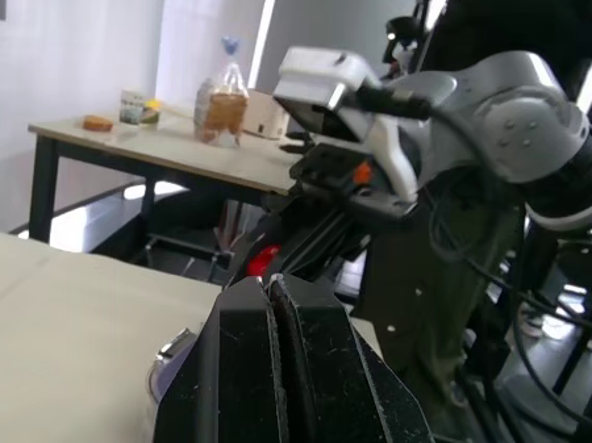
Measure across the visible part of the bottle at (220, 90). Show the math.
True size ≈ 12.5 cm
Edges: (201, 86), (248, 96)
Apparent size = √((248 − 201)² + (96 − 86)²) = 48 px
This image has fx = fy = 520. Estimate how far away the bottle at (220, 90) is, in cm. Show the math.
Depth = focal length × true size ÷ apparent size = 520 × 12.5 ÷ 48 = 135.4 cm
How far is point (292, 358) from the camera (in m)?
0.07
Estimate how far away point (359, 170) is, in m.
0.26
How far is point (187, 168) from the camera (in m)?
1.12
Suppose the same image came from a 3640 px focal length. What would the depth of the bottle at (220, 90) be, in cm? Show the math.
Depth = focal length × true size ÷ apparent size = 3640 × 12.5 ÷ 48 = 947.9 cm
